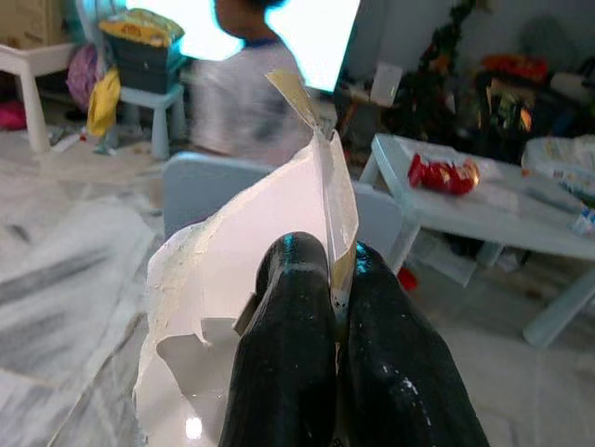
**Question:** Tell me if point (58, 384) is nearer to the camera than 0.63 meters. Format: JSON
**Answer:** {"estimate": false}

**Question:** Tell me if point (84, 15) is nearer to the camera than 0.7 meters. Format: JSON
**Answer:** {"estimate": false}

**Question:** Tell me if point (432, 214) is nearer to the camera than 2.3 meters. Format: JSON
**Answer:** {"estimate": true}

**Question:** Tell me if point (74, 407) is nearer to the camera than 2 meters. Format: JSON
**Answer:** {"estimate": true}

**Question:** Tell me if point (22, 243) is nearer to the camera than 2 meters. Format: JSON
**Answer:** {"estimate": true}

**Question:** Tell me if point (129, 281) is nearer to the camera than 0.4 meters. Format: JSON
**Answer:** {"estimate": false}

